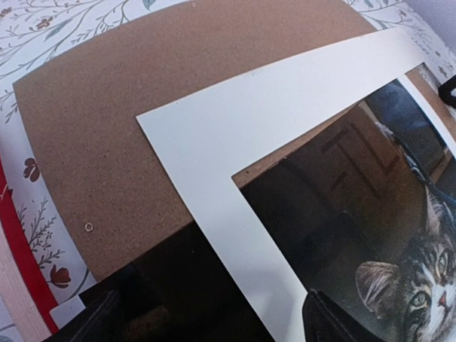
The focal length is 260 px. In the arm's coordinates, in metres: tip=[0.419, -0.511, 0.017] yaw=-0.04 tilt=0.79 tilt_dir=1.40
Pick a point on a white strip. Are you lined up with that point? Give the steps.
White strip: pixel (210, 133)
Spot straight below the gripper: (210, 303)
Gap right in the picture ≈ 0.001 m
Gap up in the picture ≈ 0.081 m
Picture right, in the arm's axes = (cos(yaw), sin(yaw)) = (cos(-0.04), sin(-0.04)) = (0.999, -0.040)
Picture up, in the arm's axes = (-sin(yaw), cos(yaw)) = (0.040, 0.999)
Move = gap right × picture right + gap up × picture up = 0.001 × (0.999, -0.040) + 0.081 × (0.040, 0.999) = (0.004, 0.081) m
Target = tip + move = (0.419, -0.511) + (0.004, 0.081) = (0.423, -0.430) m
Length of the move = √(0.004² + 0.081²) = 0.081 m
Lined up (within 0.02 m)? 0.081 ≥ 0.02, so no
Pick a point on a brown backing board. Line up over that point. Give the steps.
Brown backing board: pixel (81, 101)
Spot straight below the gripper: (210, 303)
Gap right in the picture ≈ -0.072 m
Gap up in the picture ≈ 0.100 m
Picture right, in the arm's axes = (cos(yaw), sin(yaw)) = (cos(-0.04), sin(-0.04)) = (0.999, -0.040)
Picture up, in the arm's axes = (-sin(yaw), cos(yaw)) = (0.040, 0.999)
Move = gap right × picture right + gap up × picture up = -0.072 × (0.999, -0.040) + 0.100 × (0.040, 0.999) = (-0.068, 0.103) m
Target = tip + move = (0.419, -0.511) + (-0.068, 0.103) = (0.351, -0.408) m
Length of the move = √((-0.068)² + 0.103²) = 0.123 m
Lined up to begin with (within 0.02 m)? 0.123 ≥ 0.02, so no
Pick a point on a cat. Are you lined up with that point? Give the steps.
Cat: pixel (409, 293)
Spot straight below the gripper: (210, 303)
Gap right in the picture ≈ 0.121 m
Gap up in the picture ≈ -0.012 m (measured parallel to the ground, though from here the point appears above the landing spot)
Picture right, in the arm's axes = (cos(yaw), sin(yaw)) = (cos(-0.04), sin(-0.04)) = (0.999, -0.040)
Picture up, in the arm's axes = (-sin(yaw), cos(yaw)) = (0.040, 0.999)
Move = gap right × picture right + gap up × picture up = 0.121 × (0.999, -0.040) + (-0.012) × (0.040, 0.999) = (0.120, -0.017) m
Target = tip + move = (0.419, -0.511) + (0.120, -0.017) = (0.539, -0.528) m
Length of the move = √(0.120² + (-0.017)²) = 0.121 m
Lined up (within 0.02 m)? 0.121 ≥ 0.02, so no
